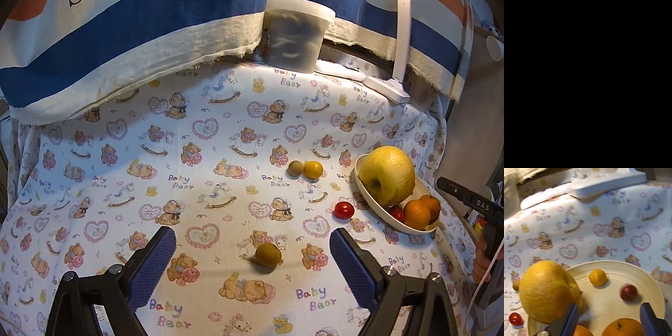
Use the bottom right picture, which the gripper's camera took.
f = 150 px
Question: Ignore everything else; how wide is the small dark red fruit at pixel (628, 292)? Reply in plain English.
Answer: Close to 2.6 cm.

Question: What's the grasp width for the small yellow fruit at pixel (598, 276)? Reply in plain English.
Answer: I'd say 2.9 cm.

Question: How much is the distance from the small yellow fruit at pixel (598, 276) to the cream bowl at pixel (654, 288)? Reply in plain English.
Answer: They're about 9.2 cm apart.

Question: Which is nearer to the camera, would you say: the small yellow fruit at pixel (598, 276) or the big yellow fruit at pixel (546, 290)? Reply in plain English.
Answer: Looks like the big yellow fruit.

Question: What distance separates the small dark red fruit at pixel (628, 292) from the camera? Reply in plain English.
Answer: I'd estimate 20.8 cm.

